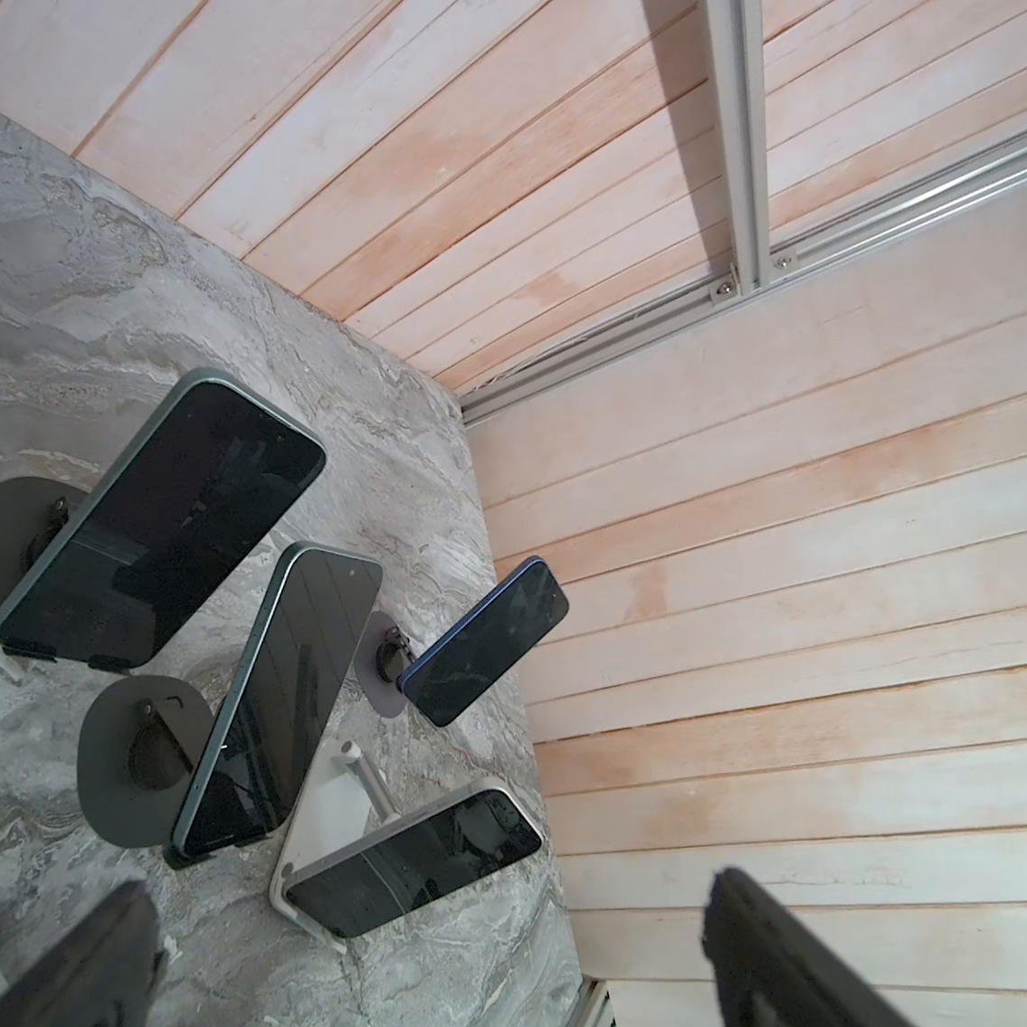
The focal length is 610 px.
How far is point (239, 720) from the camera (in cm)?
27.0
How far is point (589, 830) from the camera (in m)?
0.797
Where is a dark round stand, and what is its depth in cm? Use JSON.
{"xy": [149, 717], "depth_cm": 32.9}
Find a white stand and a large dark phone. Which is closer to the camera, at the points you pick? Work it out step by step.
White stand: pixel (342, 785), depth ≈ 43.9 cm
Large dark phone: pixel (523, 608), depth ≈ 48.5 cm
Depths: 43.9 < 48.5
Closer to the camera: white stand
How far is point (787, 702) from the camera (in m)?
0.697
